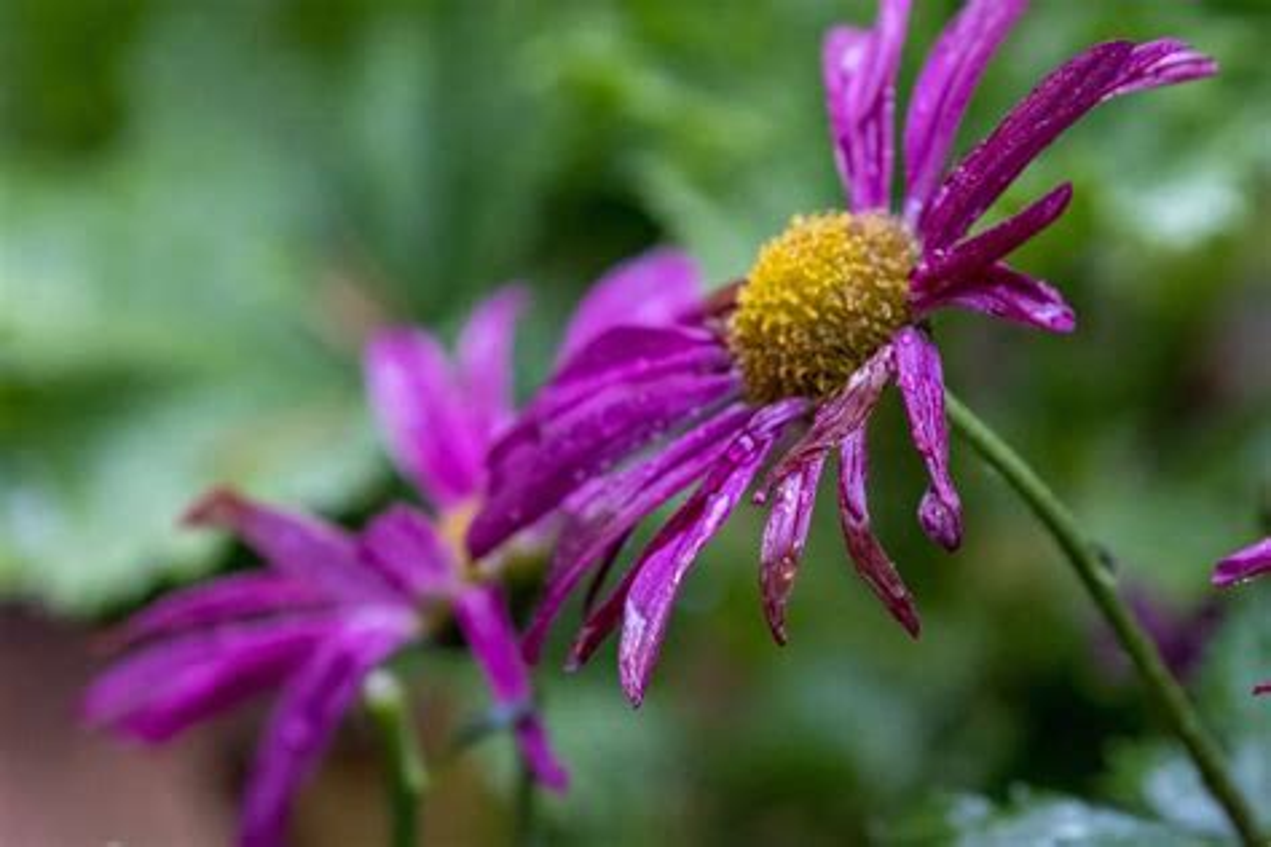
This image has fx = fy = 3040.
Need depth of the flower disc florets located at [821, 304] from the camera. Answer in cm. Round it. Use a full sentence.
The flower disc florets located at [821, 304] has a depth from the camera of 21 cm.
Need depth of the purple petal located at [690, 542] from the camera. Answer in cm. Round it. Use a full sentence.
The purple petal located at [690, 542] has a depth from the camera of 19 cm.
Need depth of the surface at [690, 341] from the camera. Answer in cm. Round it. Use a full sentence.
The surface at [690, 341] has a depth from the camera of 22 cm.
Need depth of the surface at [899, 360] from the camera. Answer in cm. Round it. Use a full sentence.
The surface at [899, 360] has a depth from the camera of 20 cm.
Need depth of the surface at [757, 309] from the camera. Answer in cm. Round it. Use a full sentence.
The surface at [757, 309] has a depth from the camera of 22 cm.
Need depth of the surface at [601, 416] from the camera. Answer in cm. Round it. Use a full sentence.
The surface at [601, 416] has a depth from the camera of 22 cm.
